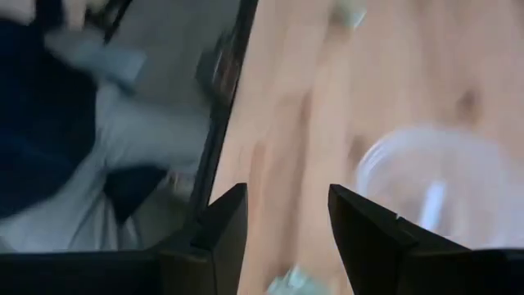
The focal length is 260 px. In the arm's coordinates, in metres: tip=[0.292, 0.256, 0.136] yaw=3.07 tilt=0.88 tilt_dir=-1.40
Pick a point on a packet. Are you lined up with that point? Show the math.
Packet: pixel (292, 282)
Spot straight below the gripper: (325, 245)
Offset right in the picture ≈ -0.030 m
Offset up in the picture ≈ -0.029 m
Picture right, in the arm's axes = (cos(yaw), sin(yaw)) = (cos(3.07), sin(3.07)) = (-0.997, 0.072)
Picture up, in the arm's axes = (-sin(yaw), cos(yaw)) = (-0.072, -0.997)
Move = offset right * picture right + offset up * picture up = -0.030 * (-0.997, 0.072) + (-0.029) * (-0.072, -0.997) = (0.032, 0.027) m
New position = tip + move = (0.292, 0.256) + (0.032, 0.027) = (0.324, 0.283) m
Length of the move = sqrt(0.032^2 + 0.027^2) = 0.042 m
Lined up (within 0.02 m)? 0.042 >= 0.02, so no
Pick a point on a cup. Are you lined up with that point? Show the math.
Cup: pixel (433, 188)
Spot straight below the gripper: (325, 245)
Offset right in the picture ≈ 0.099 m
Offset up in the picture ≈ 0.044 m
Picture right, in the arm's axes = (cos(yaw), sin(yaw)) = (cos(3.07), sin(3.07)) = (-0.997, 0.072)
Picture up, in the arm's axes = (-sin(yaw), cos(yaw)) = (-0.072, -0.997)
Move = offset right * picture right + offset up * picture up = 0.099 * (-0.997, 0.072) + 0.044 * (-0.072, -0.997) = (-0.102, -0.037) m
New position = tip + move = (0.292, 0.256) + (-0.102, -0.037) = (0.190, 0.219) m
Length of the move = sqrt((-0.102)^2 + (-0.037)^2) = 0.109 m
Lined up (within 0.02 m)? 0.109 >= 0.02, so no
